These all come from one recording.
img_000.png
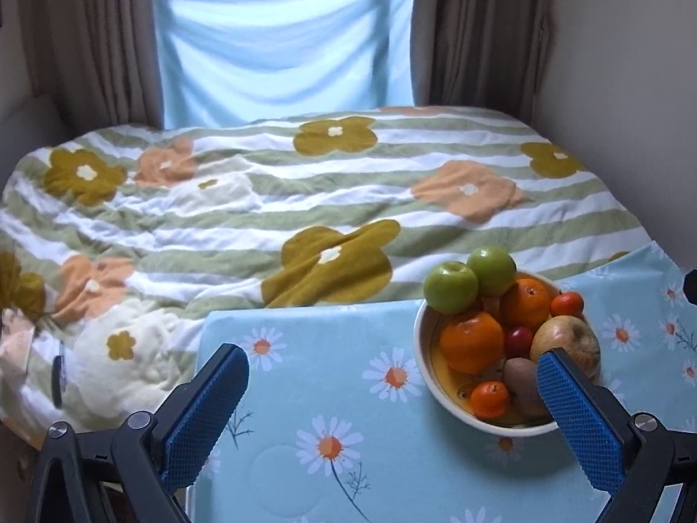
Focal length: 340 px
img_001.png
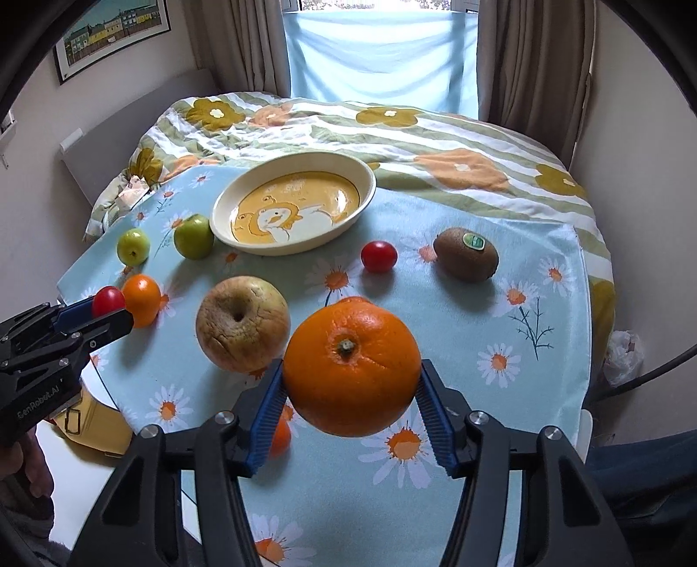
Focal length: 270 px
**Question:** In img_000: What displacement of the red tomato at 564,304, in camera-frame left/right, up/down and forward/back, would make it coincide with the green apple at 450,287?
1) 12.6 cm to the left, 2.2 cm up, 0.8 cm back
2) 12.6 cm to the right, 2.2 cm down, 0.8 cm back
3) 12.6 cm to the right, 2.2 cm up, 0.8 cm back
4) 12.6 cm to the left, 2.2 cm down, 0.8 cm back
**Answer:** 1

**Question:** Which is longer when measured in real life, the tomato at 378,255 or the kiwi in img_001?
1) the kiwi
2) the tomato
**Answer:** 1

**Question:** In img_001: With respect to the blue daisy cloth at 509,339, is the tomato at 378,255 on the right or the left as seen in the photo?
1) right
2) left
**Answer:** 2

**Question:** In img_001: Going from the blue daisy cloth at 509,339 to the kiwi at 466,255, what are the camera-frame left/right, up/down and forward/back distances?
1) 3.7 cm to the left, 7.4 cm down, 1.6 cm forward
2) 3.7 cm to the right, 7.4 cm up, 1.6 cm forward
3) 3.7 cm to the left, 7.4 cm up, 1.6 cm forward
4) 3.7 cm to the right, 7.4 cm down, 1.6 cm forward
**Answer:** 3

